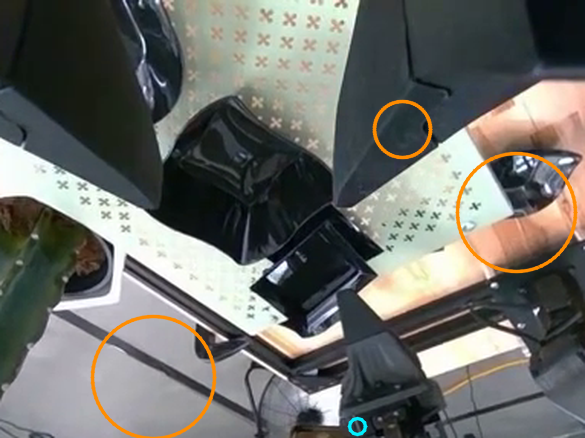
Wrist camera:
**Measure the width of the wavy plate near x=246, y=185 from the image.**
8.7 cm.

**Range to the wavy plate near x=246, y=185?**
29.1 cm.

